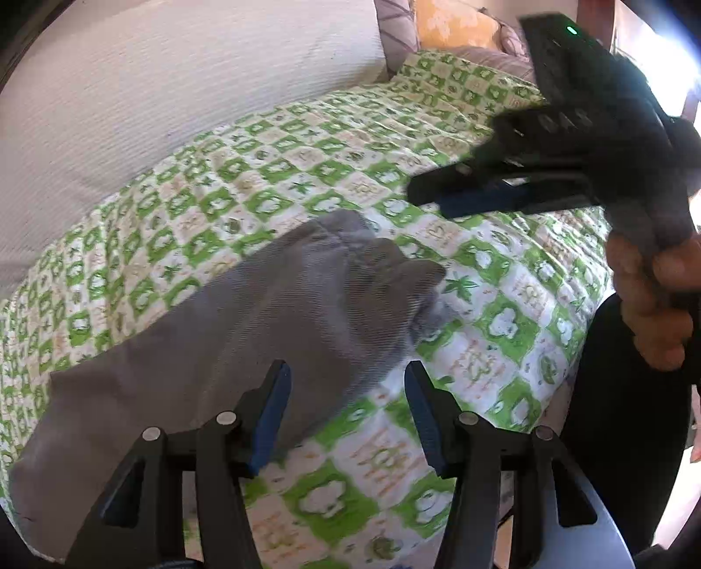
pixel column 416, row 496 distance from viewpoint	0.118 m
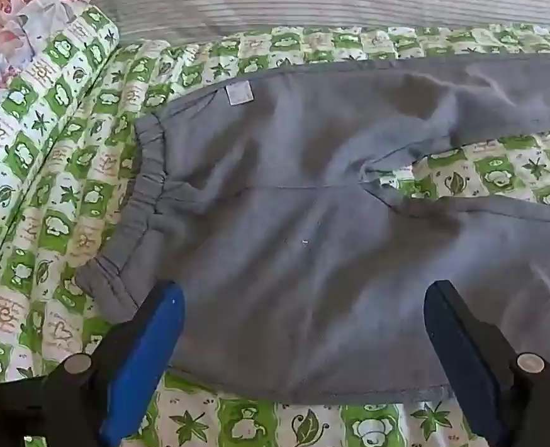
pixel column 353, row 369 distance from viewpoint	0.238 m
